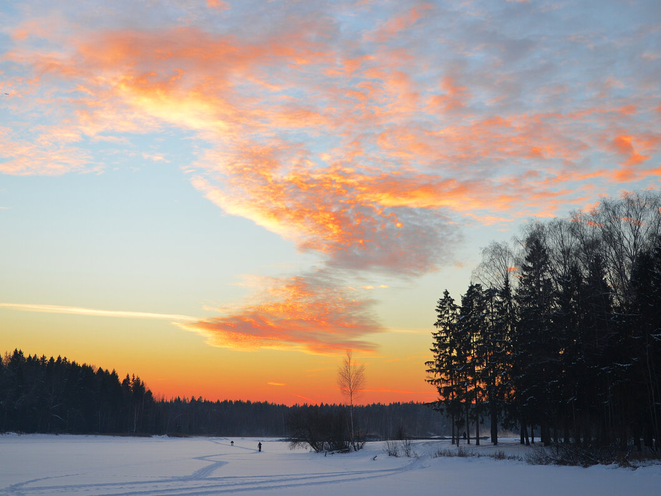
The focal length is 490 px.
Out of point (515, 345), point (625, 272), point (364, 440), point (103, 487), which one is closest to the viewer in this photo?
point (103, 487)

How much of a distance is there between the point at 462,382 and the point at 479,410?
3.54 m

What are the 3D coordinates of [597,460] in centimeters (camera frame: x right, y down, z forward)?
(1694, 1351, 3146)

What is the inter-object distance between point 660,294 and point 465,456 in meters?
19.6

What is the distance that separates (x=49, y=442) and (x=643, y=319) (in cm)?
7278

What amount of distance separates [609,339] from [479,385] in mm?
15492

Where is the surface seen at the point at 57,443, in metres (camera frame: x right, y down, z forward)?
(-36.12, 25.93, 65.45)

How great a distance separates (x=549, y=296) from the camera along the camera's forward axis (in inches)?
1723

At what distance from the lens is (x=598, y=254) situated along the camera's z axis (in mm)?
39683

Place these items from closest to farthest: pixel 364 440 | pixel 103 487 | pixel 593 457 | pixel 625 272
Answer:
pixel 103 487 < pixel 593 457 < pixel 625 272 < pixel 364 440

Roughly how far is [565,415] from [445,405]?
1430 centimetres

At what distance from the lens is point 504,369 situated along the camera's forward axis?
48771 millimetres

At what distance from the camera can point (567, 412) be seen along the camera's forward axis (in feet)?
139

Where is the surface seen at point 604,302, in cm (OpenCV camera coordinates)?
(2124, 425, 3837)

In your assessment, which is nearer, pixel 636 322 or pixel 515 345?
pixel 636 322

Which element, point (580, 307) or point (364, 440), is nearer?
point (580, 307)

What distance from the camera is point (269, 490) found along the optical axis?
2226 cm

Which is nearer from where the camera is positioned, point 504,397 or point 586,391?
point 586,391

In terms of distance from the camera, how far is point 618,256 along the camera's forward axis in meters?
38.7

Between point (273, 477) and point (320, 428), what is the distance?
29.5 metres

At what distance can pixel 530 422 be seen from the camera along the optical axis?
4455 centimetres

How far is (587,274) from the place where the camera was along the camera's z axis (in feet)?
137

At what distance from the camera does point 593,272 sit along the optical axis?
3921cm
